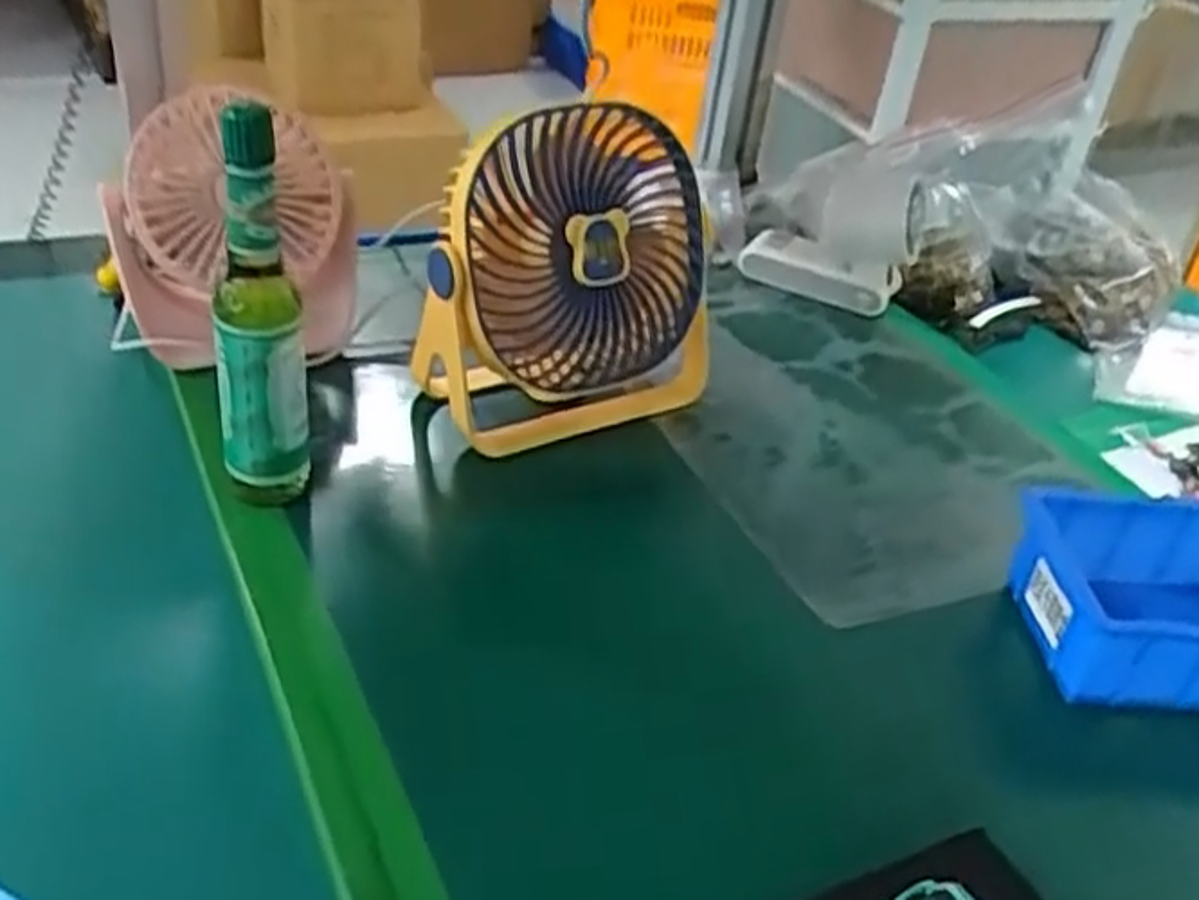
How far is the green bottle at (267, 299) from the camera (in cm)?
49.7
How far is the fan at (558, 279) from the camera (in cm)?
61.3
